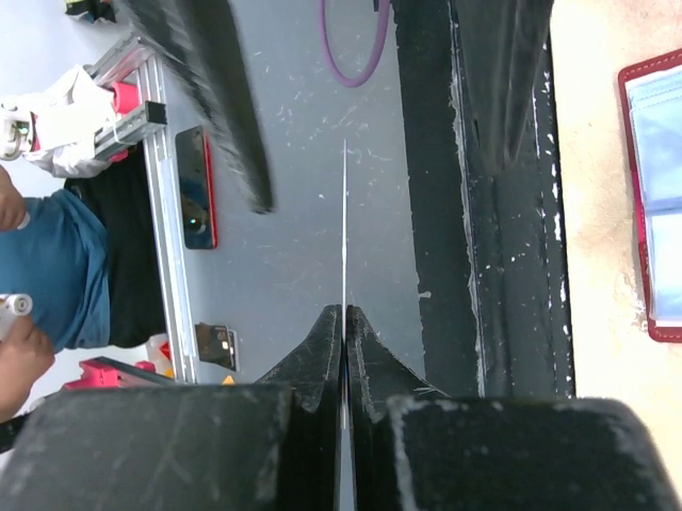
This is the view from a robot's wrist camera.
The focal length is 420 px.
nearer the camera, point column 557, row 207 or point column 321, row 434 - Point column 321, row 434
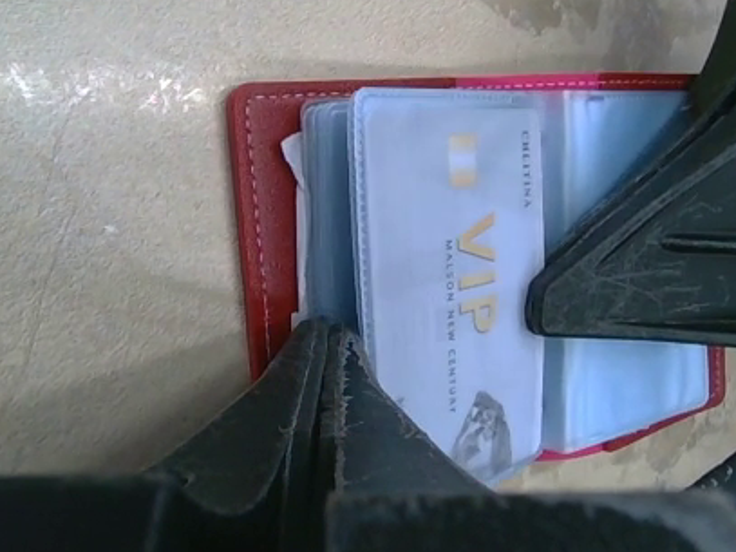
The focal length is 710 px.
nearer the camera, point column 505, row 397 or point column 322, row 237 - Point column 322, row 237
